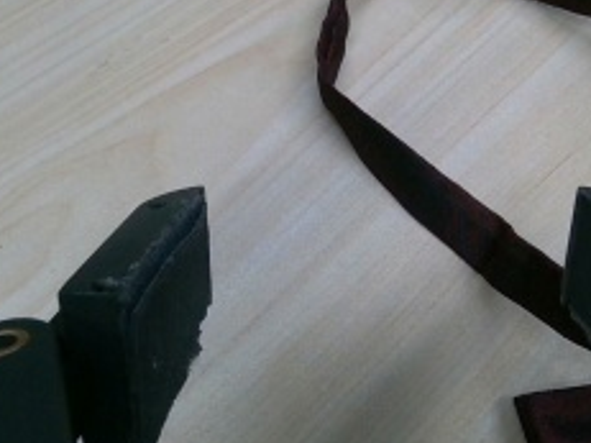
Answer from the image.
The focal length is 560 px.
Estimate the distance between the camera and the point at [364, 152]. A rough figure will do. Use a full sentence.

Measured from the camera, the point at [364, 152] is 154 mm away.

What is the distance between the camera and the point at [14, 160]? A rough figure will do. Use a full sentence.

Seen from the camera, the point at [14, 160] lies at a depth of 164 mm.

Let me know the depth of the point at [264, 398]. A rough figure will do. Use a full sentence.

In this image, the depth of the point at [264, 398] is roughly 131 mm.

